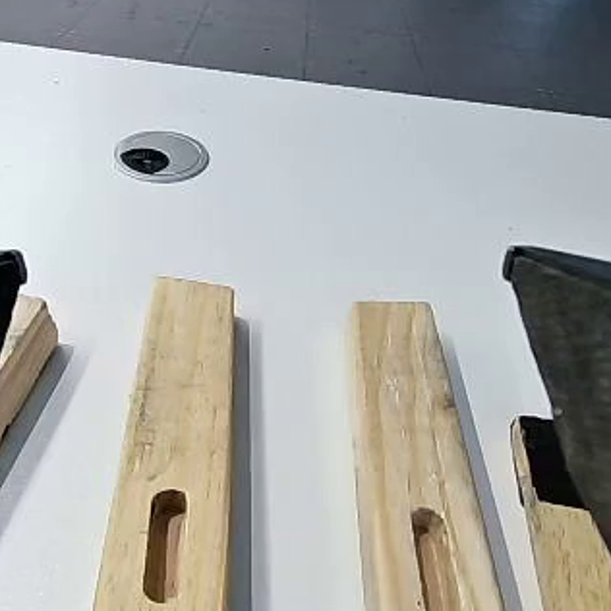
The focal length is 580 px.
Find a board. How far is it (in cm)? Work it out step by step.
Pixel: (426, 565)
Endpoints: (356, 487), (471, 476)
Span in pixels = √((471 − 356)² + (487 − 476)²) = 116 px
Actual span ≈ 3.8 cm
Depth = focal length × actual span ÷ span in pixels = 580 × 3.8 ÷ 116 = 19.0 cm
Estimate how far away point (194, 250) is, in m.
0.297
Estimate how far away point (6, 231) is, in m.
0.293
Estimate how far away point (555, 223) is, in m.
0.350
